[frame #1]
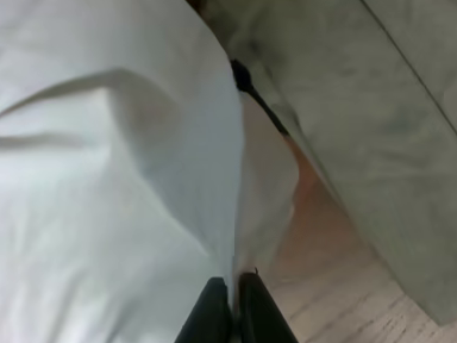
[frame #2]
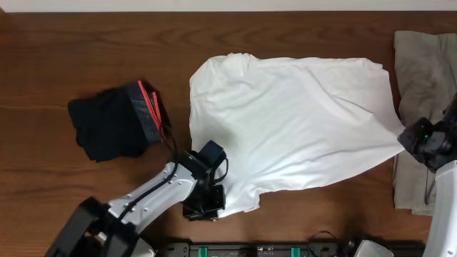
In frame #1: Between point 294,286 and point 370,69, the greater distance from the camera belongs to point 294,286.
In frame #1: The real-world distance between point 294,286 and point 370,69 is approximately 15 centimetres.
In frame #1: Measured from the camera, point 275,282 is 27 centimetres away.
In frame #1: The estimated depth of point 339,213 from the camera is 26 centimetres.
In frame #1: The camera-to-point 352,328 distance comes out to 27 centimetres.
